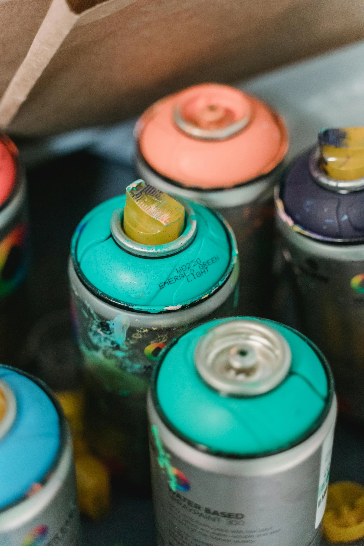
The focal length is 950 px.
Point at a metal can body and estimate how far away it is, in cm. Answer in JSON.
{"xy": [132, 361], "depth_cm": 35.7}
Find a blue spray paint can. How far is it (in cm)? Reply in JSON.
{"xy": [139, 316], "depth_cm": 34.0}
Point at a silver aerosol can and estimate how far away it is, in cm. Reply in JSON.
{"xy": [220, 169], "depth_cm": 39.6}
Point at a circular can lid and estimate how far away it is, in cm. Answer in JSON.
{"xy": [243, 407], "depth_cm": 29.7}
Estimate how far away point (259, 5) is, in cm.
38.1
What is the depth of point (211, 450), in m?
0.294
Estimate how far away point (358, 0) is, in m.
0.393
